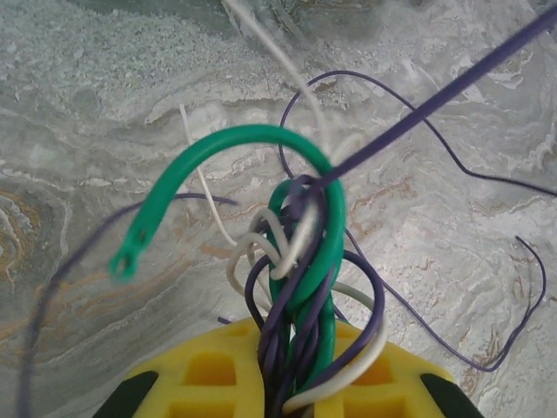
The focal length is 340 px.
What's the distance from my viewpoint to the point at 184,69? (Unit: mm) 165
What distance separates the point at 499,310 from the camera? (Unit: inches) 8.7
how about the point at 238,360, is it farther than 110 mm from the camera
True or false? False.
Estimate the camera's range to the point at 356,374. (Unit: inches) 2.5
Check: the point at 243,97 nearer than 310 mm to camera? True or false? True.
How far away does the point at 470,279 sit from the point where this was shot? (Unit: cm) 21.7
